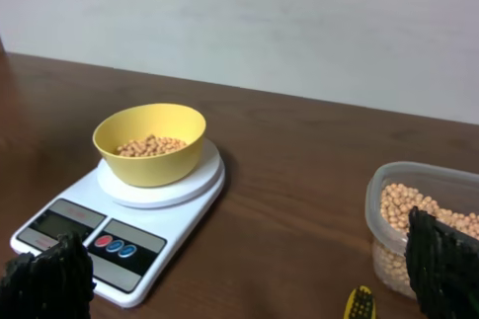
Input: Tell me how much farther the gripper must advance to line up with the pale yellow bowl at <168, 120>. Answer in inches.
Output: 11.8in along the approach axis.
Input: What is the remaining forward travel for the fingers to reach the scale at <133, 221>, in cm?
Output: 18.0cm from the fingertips.
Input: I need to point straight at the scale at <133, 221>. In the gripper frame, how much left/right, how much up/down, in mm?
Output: The sideways and vertical offset from the gripper's axis to the scale at <133, 221> is 102mm to the left and 133mm down.
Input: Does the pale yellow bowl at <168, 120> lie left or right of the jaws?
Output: Left.
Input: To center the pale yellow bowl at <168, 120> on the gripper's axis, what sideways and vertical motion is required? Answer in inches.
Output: The gripper should go 3.4in to the left and 2.9in down.
